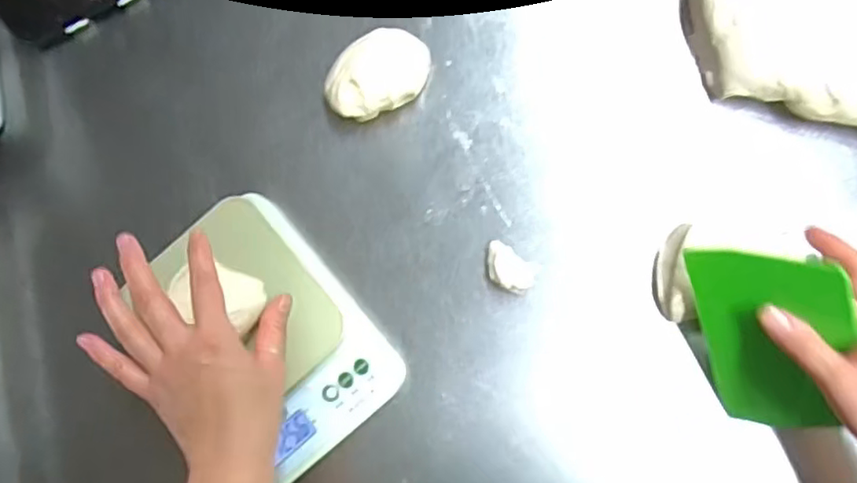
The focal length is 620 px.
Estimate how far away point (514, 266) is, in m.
0.448
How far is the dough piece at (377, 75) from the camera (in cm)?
48.3
